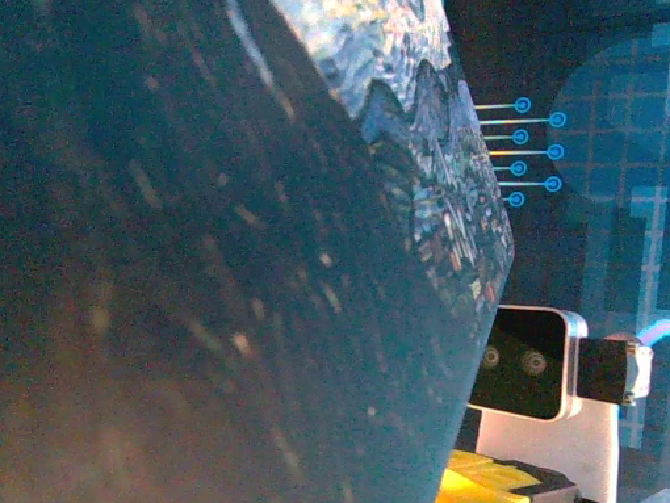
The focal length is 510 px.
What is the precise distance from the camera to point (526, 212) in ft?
2.047

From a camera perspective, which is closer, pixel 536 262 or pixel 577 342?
pixel 577 342

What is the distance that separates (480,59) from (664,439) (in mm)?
488

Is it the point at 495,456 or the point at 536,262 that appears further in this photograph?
the point at 536,262

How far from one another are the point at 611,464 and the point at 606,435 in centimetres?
1.1

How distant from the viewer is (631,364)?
18.9cm

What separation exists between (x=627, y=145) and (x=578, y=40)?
131 mm

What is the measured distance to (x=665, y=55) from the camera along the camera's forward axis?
566 mm

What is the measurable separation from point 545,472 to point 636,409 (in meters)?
0.517

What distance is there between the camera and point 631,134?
1.905 ft

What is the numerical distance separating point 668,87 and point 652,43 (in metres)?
0.050

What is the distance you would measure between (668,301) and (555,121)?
0.776 ft

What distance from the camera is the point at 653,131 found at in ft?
1.879

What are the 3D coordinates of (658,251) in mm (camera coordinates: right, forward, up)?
(356, 576, 0)

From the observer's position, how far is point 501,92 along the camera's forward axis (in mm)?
628

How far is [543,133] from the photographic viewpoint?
0.614 m

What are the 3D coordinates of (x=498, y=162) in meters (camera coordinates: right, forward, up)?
(0.197, 0.633, 0.108)

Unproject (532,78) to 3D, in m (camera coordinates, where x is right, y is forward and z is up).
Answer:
(0.230, 0.615, 0.202)

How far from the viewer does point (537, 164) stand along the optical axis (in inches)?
24.28

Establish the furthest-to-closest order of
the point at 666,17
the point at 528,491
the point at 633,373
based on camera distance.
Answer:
the point at 666,17
the point at 633,373
the point at 528,491

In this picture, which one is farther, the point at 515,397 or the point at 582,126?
the point at 582,126

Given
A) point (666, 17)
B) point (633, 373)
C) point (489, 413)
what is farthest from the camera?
point (666, 17)

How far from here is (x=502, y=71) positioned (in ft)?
2.056
